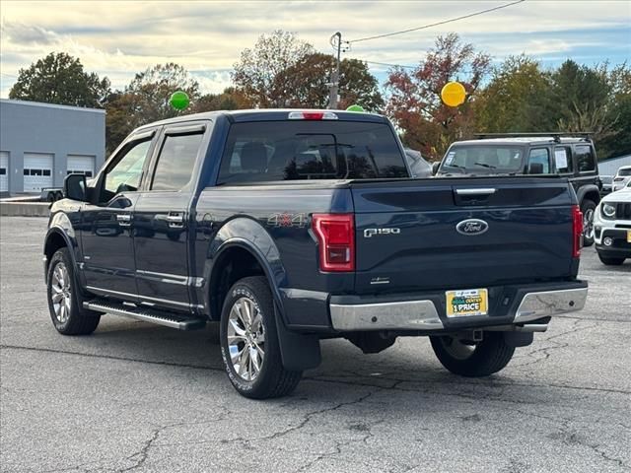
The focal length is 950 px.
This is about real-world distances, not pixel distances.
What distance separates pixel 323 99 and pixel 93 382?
62171 millimetres

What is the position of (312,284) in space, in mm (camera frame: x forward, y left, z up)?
(5707, 21, -286)

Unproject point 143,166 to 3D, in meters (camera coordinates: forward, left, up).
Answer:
(7.99, 1.44, 0.59)

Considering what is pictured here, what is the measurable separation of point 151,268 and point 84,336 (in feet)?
6.43

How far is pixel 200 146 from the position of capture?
23.6 ft

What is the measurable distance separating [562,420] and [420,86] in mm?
52732

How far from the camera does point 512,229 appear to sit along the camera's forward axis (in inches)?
237

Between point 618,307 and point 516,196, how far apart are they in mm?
5036

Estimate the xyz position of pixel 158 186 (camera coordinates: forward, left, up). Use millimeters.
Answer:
(7625, 1258, 398)

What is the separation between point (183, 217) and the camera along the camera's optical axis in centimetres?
700

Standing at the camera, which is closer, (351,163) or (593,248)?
(351,163)

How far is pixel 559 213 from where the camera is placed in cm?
620

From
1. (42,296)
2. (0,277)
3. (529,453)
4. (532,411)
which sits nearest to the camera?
(529,453)

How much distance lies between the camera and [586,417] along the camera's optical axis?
19.0 feet

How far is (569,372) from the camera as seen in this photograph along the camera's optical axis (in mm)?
7129

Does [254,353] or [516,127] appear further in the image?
[516,127]

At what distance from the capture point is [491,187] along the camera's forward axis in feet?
19.6

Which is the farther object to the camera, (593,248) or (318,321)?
(593,248)

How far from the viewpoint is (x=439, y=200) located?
581 centimetres

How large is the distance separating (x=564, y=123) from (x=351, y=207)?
50.9 m

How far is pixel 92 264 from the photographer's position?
8383mm

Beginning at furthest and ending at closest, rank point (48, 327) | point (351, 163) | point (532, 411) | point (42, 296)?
point (42, 296)
point (48, 327)
point (351, 163)
point (532, 411)

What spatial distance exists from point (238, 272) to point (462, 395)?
5.80ft
